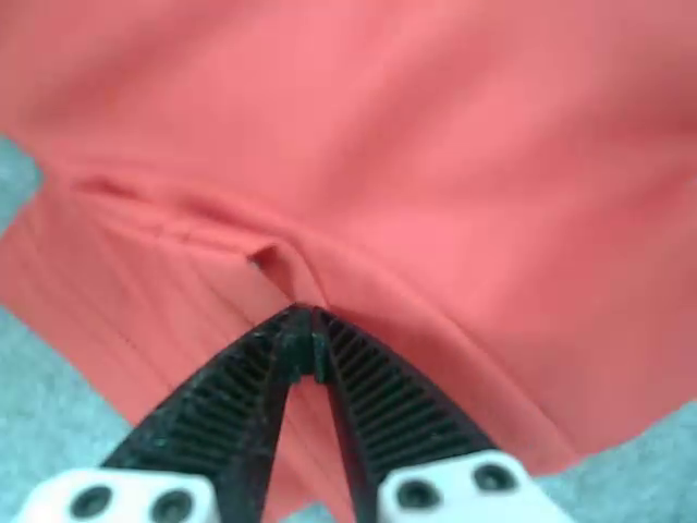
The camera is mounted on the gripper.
Query: At what distance from the camera does the red shirt at (436, 163) appear? (in millimeters)
Result: Approximately 117 millimetres.
Query: From the camera, how far is point (400, 248)? (in millimeters)
Result: Approximately 122 millimetres.
Query: What is the depth value of point (448, 309)? (in millimeters)
Result: Approximately 126 millimetres.
Query: camera to point (500, 251) distance pls
(in millimeters)
Result: Approximately 122 millimetres.
